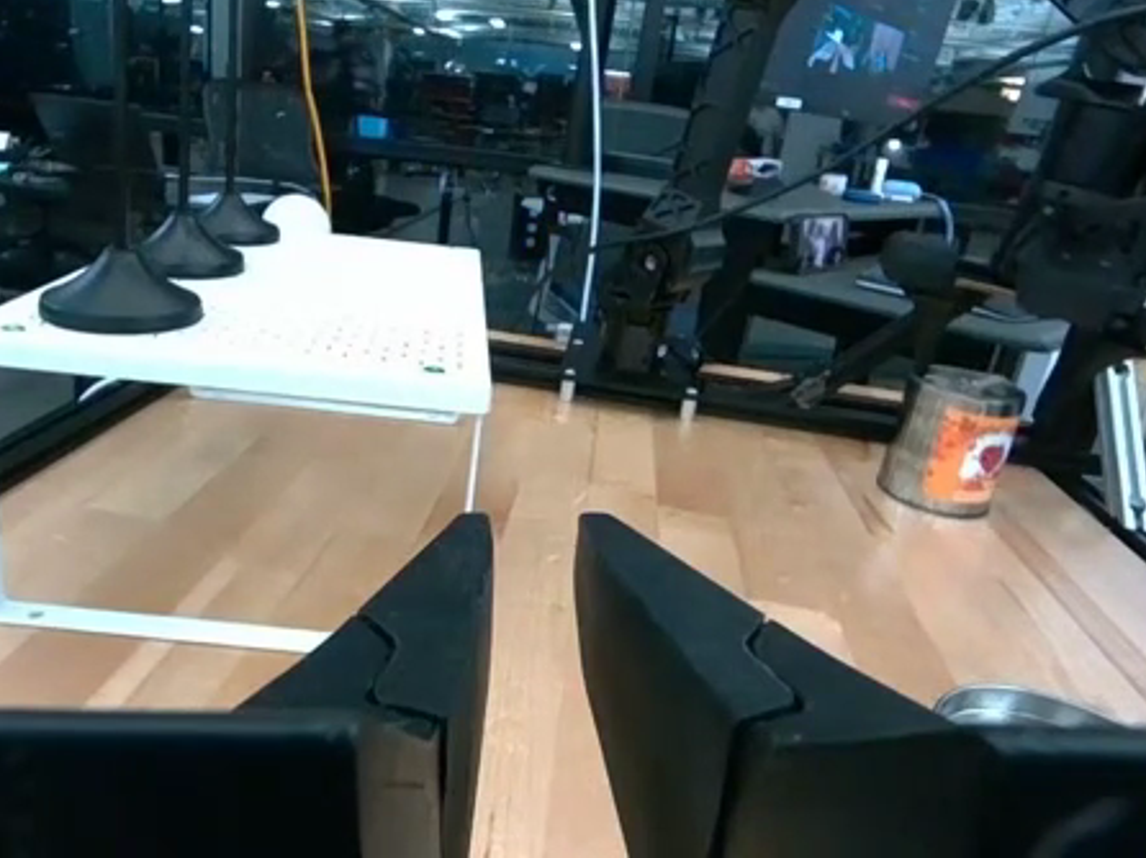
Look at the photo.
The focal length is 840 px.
the orange tag @ (977, 435) real width (m) = 0.05
distance camera to the orange tag @ (977, 435) (m) = 0.56
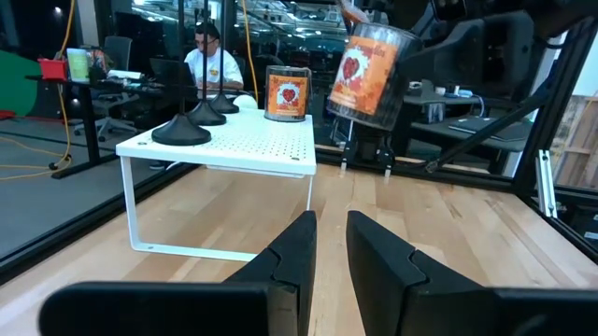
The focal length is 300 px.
the orange label @ (368, 57) real width (m) = 0.05
distance camera to the orange label @ (368, 57) (m) = 0.28
